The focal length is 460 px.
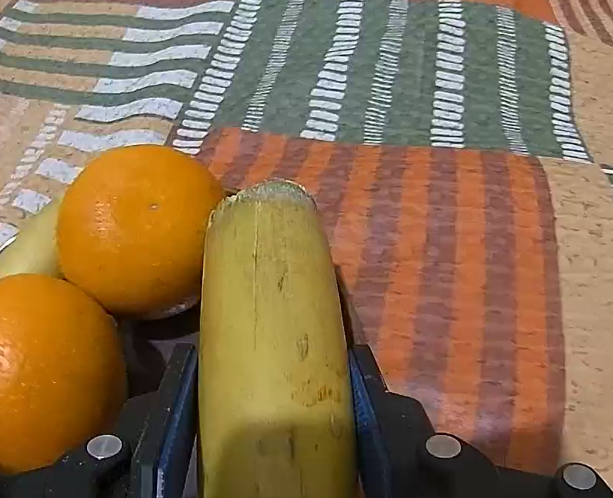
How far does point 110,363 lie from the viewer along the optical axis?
11.9 centimetres

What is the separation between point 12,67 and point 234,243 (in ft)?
0.893

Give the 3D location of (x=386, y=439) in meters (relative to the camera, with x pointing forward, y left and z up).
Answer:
(0.083, -0.016, -0.036)

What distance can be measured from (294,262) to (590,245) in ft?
0.414

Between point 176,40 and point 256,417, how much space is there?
0.852 ft

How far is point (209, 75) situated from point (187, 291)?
15.9 cm

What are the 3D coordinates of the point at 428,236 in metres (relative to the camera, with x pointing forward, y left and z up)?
(0.177, -0.048, 0.005)

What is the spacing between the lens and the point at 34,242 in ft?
0.529

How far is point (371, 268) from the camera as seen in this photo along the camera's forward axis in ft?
0.565

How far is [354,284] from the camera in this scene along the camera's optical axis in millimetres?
169

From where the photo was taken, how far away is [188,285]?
0.489 ft

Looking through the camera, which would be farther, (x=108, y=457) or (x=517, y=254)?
(x=517, y=254)

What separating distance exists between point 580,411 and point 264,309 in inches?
4.34

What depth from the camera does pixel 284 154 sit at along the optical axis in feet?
0.736

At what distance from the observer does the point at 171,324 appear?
16.7 centimetres

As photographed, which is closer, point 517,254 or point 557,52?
point 517,254

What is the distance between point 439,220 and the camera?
181 mm

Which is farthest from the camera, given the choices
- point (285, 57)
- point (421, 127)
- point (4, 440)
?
point (285, 57)

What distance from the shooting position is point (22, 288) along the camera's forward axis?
115mm

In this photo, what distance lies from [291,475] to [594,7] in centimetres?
37.8

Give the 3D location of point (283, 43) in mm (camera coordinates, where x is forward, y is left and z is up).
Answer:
(264, 12, 125)

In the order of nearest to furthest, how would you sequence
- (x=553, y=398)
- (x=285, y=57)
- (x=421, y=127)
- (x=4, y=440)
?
1. (x=4, y=440)
2. (x=553, y=398)
3. (x=421, y=127)
4. (x=285, y=57)

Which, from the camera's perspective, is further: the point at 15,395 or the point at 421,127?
the point at 421,127
